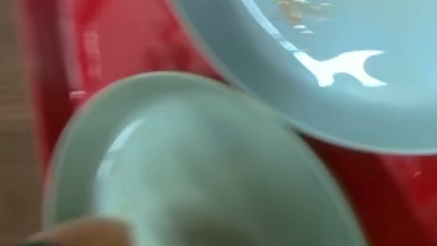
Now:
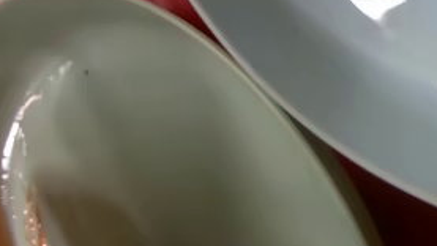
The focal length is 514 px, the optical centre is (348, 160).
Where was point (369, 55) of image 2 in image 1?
[320, 86]
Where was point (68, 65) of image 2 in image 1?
[141, 128]
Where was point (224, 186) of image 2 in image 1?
[250, 181]
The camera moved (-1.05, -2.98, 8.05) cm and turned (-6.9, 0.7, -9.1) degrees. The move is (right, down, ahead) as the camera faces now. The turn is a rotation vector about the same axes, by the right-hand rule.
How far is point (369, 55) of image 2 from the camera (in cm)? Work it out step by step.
Same point in image 1: (320, 86)
Lens distortion: small
Corrected for the turn = (320, 86) rotated by (6.9, -0.7, 9.1) degrees = (330, 17)
Parallax in x = 330 - 369 = -39 px
Pixels from centre = 330 - 348 = -18 px
Depth = (focal length * move right - pixels from centre * move ahead) / parallax = (514 * (-1.05) - (-18) * 8.05) / (-39) = (-539.7 - (-144.9)) / (-39) = -394.8 / (-39) = 10.1 cm
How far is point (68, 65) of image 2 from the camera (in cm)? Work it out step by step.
Same point in image 1: (141, 128)
Lens distortion: small
Corrected for the turn = (141, 128) rotated by (6.9, -0.7, 9.1) degrees = (143, 31)
Parallax in x = 143 - 68 = 75 px
Pixels from centre = 143 - 348 = -205 px
Depth = (focal length * move right - pixels from centre * move ahead) / parallax = (514 * (-1.05) - (-205) * 8.05) / 75 = (-539.7 - (-1650.25)) / 75 = 1110.55 / 75 = 14.8 cm
